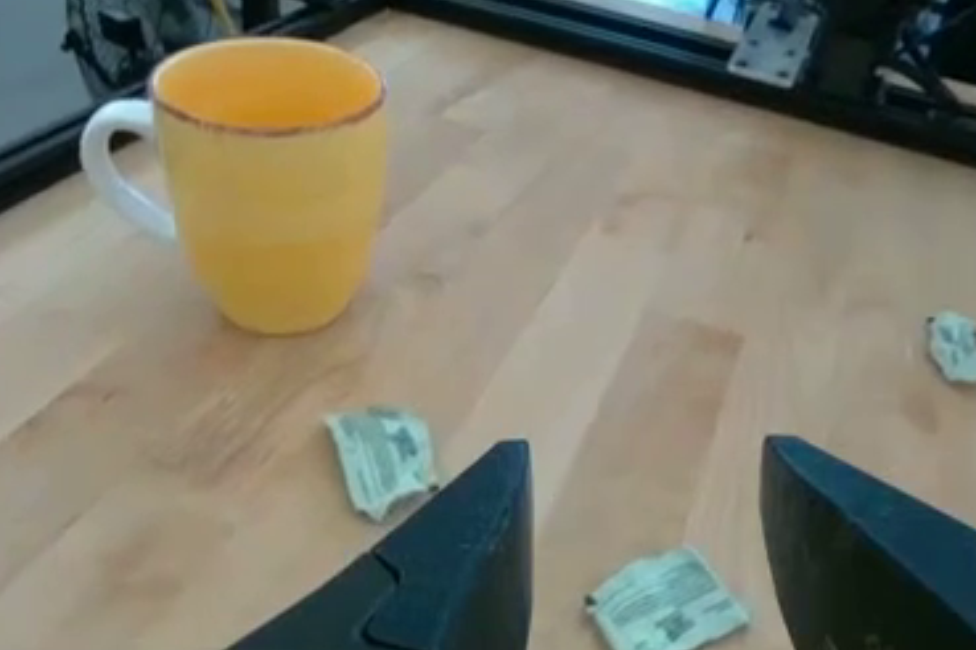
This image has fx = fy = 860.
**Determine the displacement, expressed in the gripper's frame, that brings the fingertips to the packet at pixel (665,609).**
0.023 metres to the right, 0.130 metres down, 0.133 metres forward

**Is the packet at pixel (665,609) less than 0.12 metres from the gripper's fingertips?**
No

